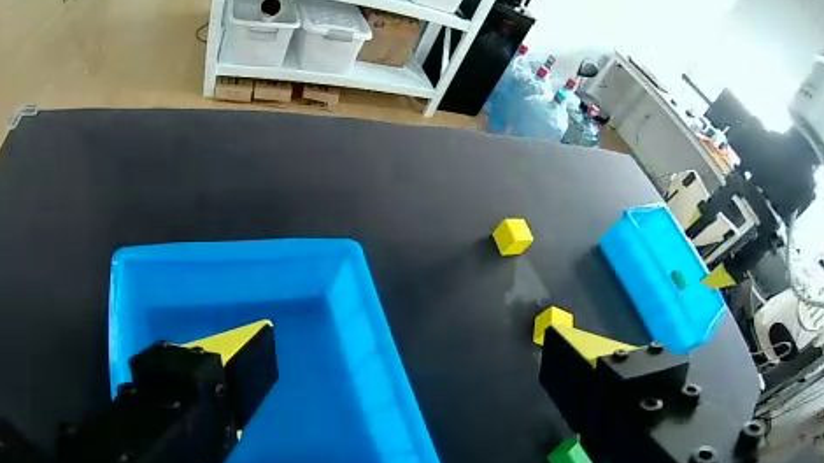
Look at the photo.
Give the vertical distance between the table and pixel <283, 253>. 6.6 cm
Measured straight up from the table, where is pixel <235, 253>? 6.7 cm
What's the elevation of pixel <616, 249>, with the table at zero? 2.7 cm
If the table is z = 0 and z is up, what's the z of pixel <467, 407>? 0.0 cm
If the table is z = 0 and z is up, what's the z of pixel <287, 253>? 6.7 cm
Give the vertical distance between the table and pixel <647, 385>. 23.2 cm
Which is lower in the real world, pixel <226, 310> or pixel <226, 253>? pixel <226, 310>
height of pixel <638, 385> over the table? 23.1 cm
